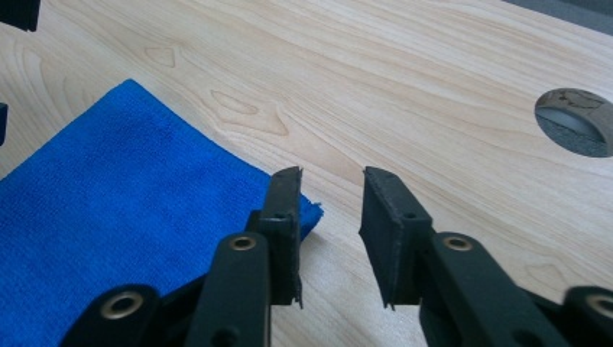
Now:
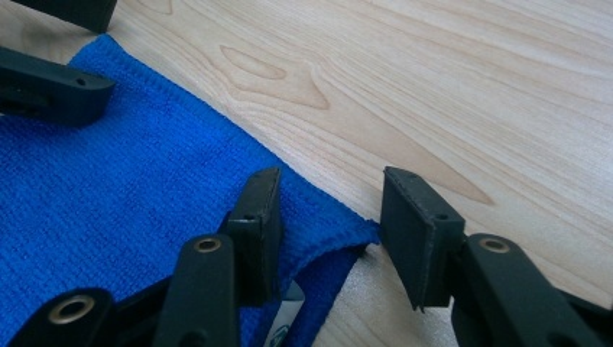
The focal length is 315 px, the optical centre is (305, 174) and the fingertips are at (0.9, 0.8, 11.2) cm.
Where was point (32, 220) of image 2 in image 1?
[78, 216]
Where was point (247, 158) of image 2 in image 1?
[231, 172]
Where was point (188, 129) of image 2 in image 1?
[187, 152]
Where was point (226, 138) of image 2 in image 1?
[214, 157]
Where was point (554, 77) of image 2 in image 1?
[451, 108]
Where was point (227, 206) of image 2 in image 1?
[219, 207]
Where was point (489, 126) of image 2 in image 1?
[402, 145]
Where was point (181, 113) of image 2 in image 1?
[180, 138]
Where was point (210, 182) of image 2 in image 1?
[205, 190]
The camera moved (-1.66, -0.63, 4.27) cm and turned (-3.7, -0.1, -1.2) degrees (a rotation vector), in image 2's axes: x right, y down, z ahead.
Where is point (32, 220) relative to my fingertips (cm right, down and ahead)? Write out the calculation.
Same point in image 1: (78, 216)
Lens distortion: small
Without the rotation = (78, 216) rotated by (3.7, 0.1, 1.2) degrees = (80, 191)
Parallax in x = 80 - 32 = 48 px
Pixels from centre = 80 - 305 = -225 px
Depth = (focal length * move right - pixels from centre * move ahead) / parallax = (315 * (-1.66) - (-225) * 4.27) / 48 = (-522.9 - (-960.75)) / 48 = 437.85 / 48 = 9.1 cm
Right of the camera = (x - centre x) * depth / focal length = (32 - 305) * 9.1 / 315 = -7.9 cm
Down from the camera = (y - centre y) * depth / focal length = (220 - 174) * 9.1 / 315 = 1.3 cm
Offset = (right, down, depth) - fingertips = (-7.9, 1.3, 9.1) - (0.9, 0.8, 11.2) = (-8.8, 0.5, -2.1) cm
If I closed now, would that point be between the fingertips? no
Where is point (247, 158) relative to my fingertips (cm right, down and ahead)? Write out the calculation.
Same point in image 1: (231, 172)
Lens distortion: small, but the point shifts too little to triangulate reliably
Depth ≈ 10.1 cm
Right of the camera = (x - centre x) * depth / focal length = (247 - 305) * 10.1 / 315 = -1.9 cm
Down from the camera = (y - centre y) * depth / focal length = (158 - 174) * 10.1 / 315 = -0.5 cm
Offset = (right, down, depth) - fingertips = (-1.9, -0.5, 10.1) - (0.9, 0.8, 11.2) = (-2.8, -1.3, -1.1) cm
If I closed now, would that point be between the fingertips? maybe
